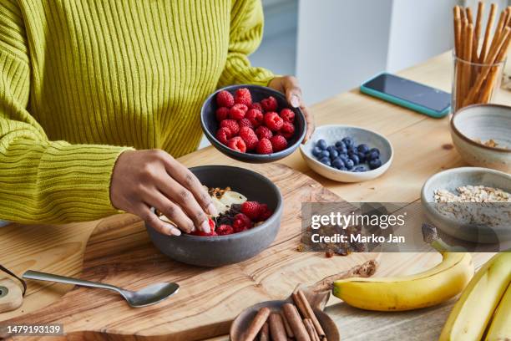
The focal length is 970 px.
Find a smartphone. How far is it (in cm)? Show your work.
Pixel: (408, 94)
Edge pixels: (365, 82), (450, 106)
Apparent size = √((450 − 365)² + (106 − 82)²) = 88 px
Actual size ≈ 13.8 cm
Distance = focal length × actual size / apparent size = 970 × 13.8 / 88 = 152.1 cm
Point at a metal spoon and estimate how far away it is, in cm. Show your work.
Pixel: (129, 295)
Edge pixels: (23, 275), (174, 293)
Apparent size = √((174 − 23)² + (293 − 275)²) = 152 px
Actual size ≈ 17.1 cm
Distance = focal length × actual size / apparent size = 970 × 17.1 / 152 = 109.1 cm
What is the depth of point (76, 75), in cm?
124.8
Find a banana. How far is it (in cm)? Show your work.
Pixel: (410, 286)
Edge pixels: (333, 294), (472, 271)
Apparent size = √((472 − 333)² + (294 − 271)²) = 141 px
Actual size ≈ 15.3 cm
Distance = focal length × actual size / apparent size = 970 × 15.3 / 141 = 105.3 cm
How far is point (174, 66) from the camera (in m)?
1.316
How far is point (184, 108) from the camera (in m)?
1.376
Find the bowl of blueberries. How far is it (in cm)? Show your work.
Pixel: (347, 153)
Edge pixels: (300, 149), (392, 156)
Apparent size = √((392 − 300)² + (156 − 149)²) = 92 px
Actual size ≈ 12.8 cm
Distance = focal length × actual size / apparent size = 970 × 12.8 / 92 = 135.0 cm
